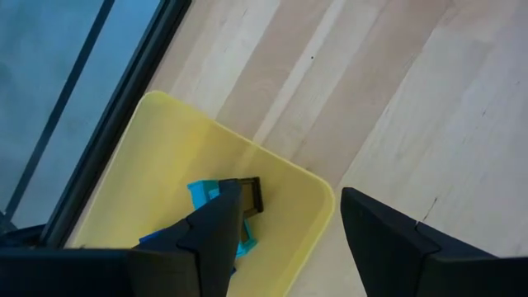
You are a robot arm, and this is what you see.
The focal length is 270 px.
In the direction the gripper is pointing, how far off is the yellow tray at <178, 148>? 7.2 in.
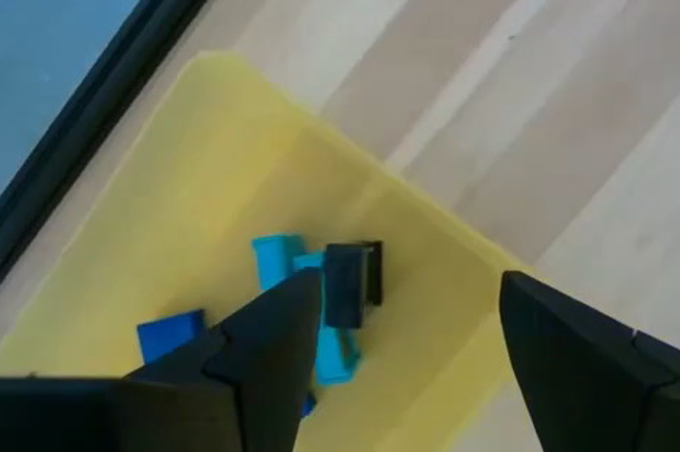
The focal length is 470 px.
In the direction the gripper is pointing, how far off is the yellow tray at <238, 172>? 6.5 in.
